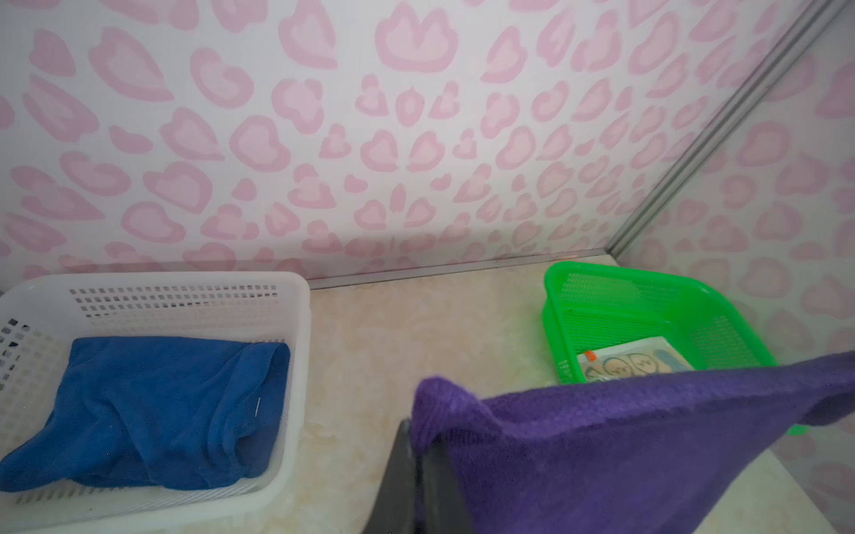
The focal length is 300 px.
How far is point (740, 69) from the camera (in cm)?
49.5
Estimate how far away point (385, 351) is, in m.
0.500
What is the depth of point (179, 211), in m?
0.420
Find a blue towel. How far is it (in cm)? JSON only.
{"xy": [156, 419], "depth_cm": 36.4}
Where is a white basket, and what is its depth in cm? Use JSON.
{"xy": [238, 306], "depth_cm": 44.5}
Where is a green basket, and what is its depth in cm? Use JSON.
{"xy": [610, 305], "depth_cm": 61.3}
